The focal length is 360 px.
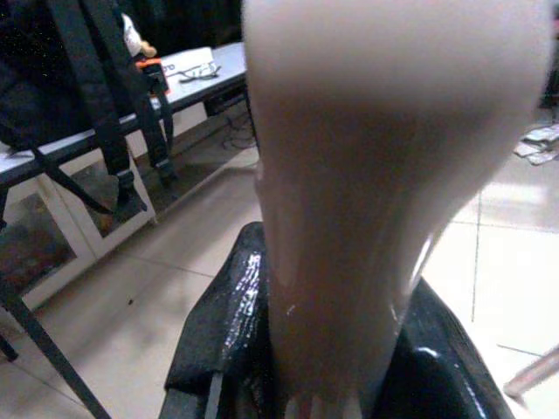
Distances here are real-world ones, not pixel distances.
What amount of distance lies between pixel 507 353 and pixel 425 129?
0.95 metres

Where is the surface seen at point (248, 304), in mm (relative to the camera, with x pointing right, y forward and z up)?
(-6, 60, -16)

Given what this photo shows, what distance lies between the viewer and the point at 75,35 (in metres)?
0.51

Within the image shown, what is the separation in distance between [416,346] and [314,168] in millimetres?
33

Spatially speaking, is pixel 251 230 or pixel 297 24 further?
pixel 251 230

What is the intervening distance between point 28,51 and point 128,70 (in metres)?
0.14

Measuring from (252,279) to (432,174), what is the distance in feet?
0.12

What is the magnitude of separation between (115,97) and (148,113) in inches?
2.30

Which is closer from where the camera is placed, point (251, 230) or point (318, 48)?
point (318, 48)

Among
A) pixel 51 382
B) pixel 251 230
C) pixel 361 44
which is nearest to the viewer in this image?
pixel 361 44

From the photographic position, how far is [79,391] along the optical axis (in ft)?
2.16

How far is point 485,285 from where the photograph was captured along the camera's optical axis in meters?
0.95

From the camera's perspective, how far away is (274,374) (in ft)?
0.20

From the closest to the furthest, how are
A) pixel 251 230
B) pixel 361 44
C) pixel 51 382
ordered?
pixel 361 44 < pixel 251 230 < pixel 51 382

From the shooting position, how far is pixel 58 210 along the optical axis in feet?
3.92

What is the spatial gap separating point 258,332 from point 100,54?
0.63 metres

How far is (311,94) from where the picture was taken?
0.05 m

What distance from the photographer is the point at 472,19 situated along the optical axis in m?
0.04

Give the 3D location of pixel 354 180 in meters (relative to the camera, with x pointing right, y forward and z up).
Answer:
(0.010, 0.048, 0.004)

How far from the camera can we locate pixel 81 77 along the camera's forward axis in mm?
522

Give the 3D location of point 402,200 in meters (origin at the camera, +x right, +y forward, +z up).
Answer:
(0.016, 0.048, 0.001)

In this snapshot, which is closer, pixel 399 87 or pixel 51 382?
pixel 399 87

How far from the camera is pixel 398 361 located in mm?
58
